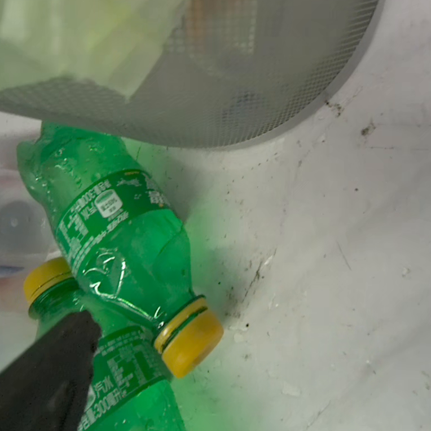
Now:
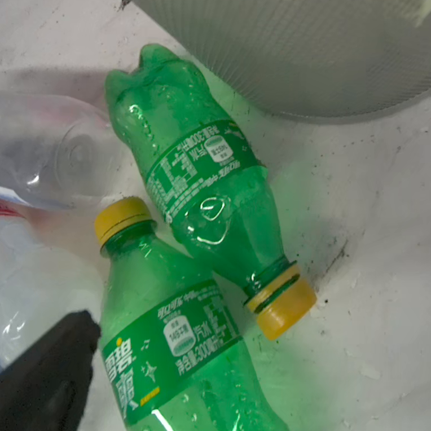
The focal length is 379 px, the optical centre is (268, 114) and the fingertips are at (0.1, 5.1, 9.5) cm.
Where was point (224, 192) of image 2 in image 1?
[115, 245]
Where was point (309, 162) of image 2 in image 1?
[223, 189]
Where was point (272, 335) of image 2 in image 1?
[180, 371]
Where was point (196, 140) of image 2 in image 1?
[87, 199]
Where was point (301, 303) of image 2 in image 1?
[202, 336]
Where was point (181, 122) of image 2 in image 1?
[76, 183]
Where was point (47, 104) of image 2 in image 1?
out of view
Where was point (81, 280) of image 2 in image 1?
[19, 342]
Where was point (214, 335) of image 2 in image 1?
[116, 388]
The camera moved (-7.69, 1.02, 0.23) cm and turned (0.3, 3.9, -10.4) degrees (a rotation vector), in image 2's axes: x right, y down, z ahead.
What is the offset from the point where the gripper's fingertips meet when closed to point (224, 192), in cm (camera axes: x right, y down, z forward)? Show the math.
Same point in image 1: (115, 245)
Lens distortion: small
With the camera's turn undone = (115, 245) rotated by (-0.3, -3.9, 10.4) degrees = (62, 218)
Disparity in x = 62 − 224 = -162 px
Pixels from centre = 62 − 268 = -206 px
Depth = (focal length × move right − pixels from centre × move ahead) / disparity = (379 × (-7.69) − (-206) × 0.23) / (-162) = (-2914.51 − (-47.38)) / (-162) = -2867.13 / (-162) = 17.7 cm
Right of the camera ≈ -2.0 cm
Down from the camera ≈ 3.4 cm
Offset = (right, down, depth) − fingertips = (-2.0, 3.4, 17.7) − (0.1, 5.1, 9.5) = (-2.1, -1.7, 8.2) cm
Would closing now pinch that exact spot? no
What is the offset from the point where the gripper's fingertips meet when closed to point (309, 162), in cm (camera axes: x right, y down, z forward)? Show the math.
Same point in image 1: (223, 189)
Lens distortion: small
With the camera's turn undone = (223, 189) rotated by (-0.3, -3.9, 10.4) degrees = (183, 180)
Disparity in x = 183 − 309 = -126 px
Pixels from centre = 183 − 268 = -85 px
Depth = (focal length × move right − pixels from centre × move ahead) / disparity = (379 × (-7.69) − (-85) × 0.23) / (-126) = (-2914.51 − (-19.55)) / (-126) = -2894.96 / (-126) = 23.0 cm
Right of the camera ≈ 2.5 cm
Down from the camera ≈ 2.7 cm
Offset = (right, down, depth) − fingertips = (2.5, 2.7, 23.0) − (0.1, 5.1, 9.5) = (2.4, -2.4, 13.5) cm
Would closing now pinch that exact spot? no
